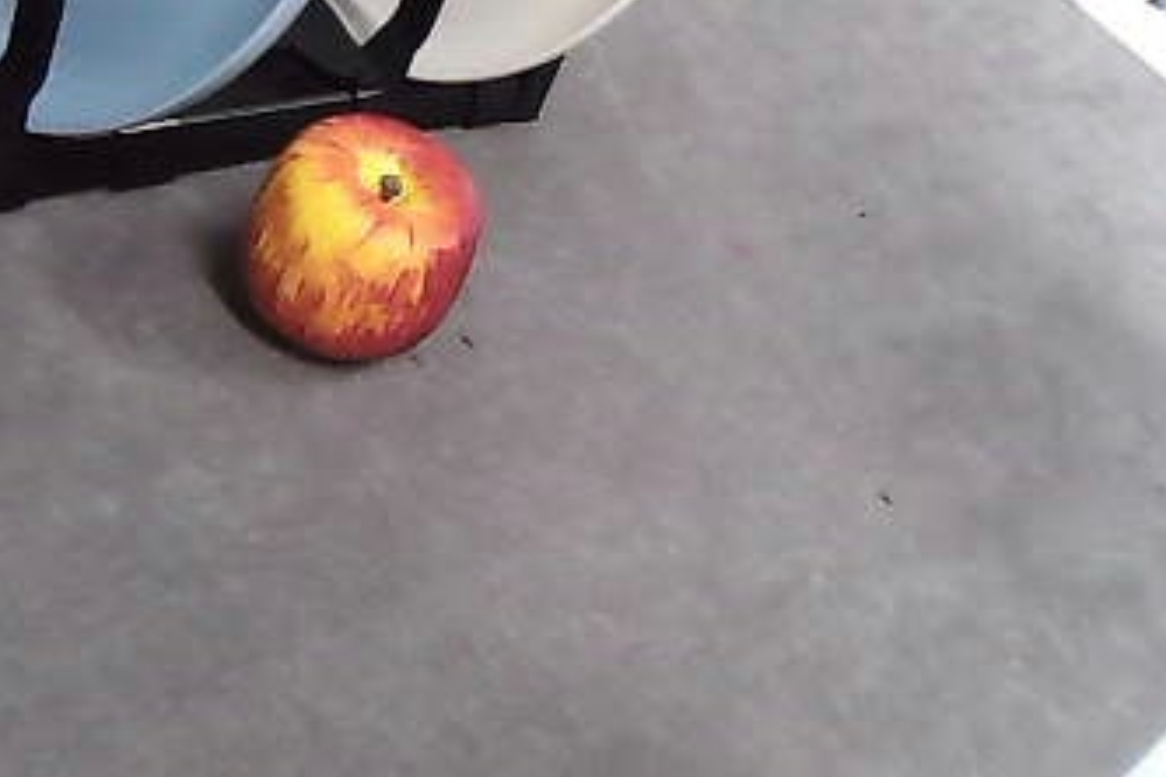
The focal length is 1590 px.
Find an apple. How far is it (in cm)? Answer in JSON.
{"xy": [369, 211], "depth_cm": 47.2}
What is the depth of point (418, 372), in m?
0.529
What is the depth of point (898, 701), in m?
0.523
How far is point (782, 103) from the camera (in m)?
0.756
